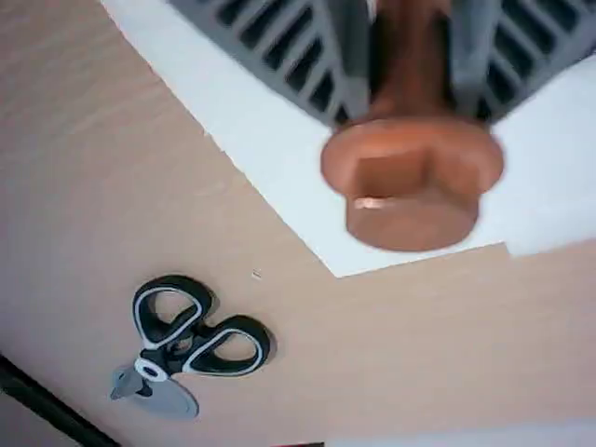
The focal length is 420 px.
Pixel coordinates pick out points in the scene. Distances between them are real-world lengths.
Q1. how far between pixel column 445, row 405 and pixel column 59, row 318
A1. ~33 cm

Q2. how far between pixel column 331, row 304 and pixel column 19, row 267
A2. ~23 cm

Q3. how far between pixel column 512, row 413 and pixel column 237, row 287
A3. ~26 cm

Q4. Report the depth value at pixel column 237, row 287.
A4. Approximately 30 cm.

